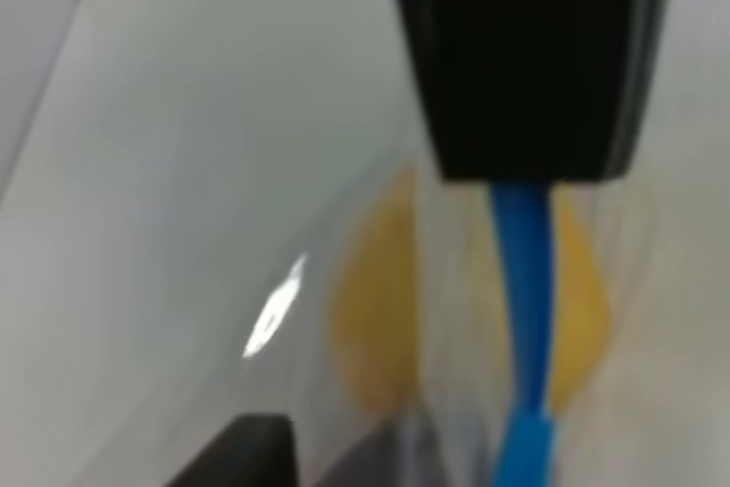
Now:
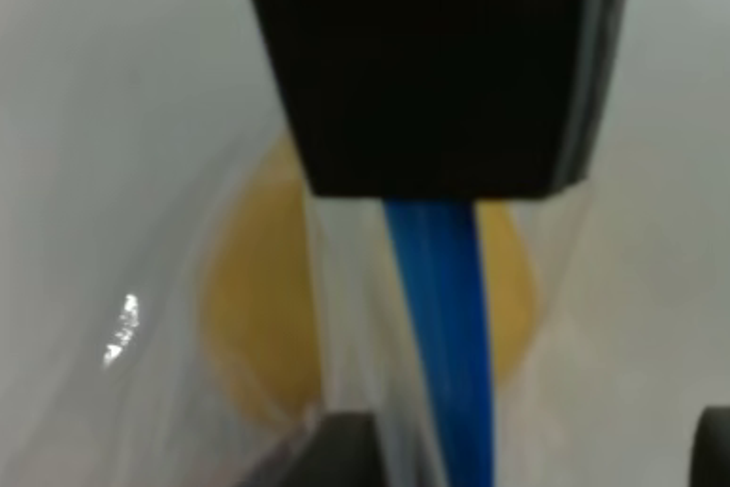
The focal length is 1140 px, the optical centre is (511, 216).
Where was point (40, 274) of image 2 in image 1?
[160, 282]
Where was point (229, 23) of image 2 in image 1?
[327, 64]
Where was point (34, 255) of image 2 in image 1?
[155, 266]
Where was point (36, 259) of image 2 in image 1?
[156, 269]
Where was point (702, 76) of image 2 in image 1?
out of view
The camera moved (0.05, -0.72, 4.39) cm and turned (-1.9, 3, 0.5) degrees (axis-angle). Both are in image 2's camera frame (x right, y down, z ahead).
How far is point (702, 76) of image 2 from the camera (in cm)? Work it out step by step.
Same point in image 1: out of view, so can't triangulate
Depth by eye ≈ 27.8 cm
